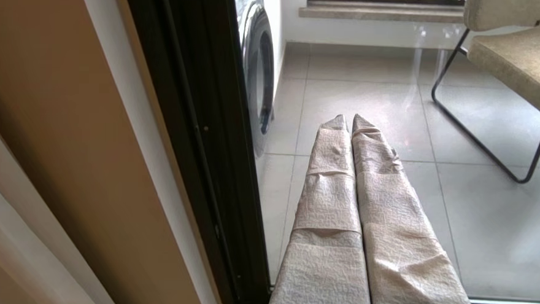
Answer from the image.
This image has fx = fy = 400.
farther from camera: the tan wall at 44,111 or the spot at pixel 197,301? spot at pixel 197,301
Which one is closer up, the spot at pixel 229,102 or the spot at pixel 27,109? spot at pixel 27,109
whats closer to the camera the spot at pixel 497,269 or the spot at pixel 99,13 spot at pixel 99,13
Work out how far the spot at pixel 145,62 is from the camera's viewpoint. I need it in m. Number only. 0.59
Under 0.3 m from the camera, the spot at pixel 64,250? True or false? false
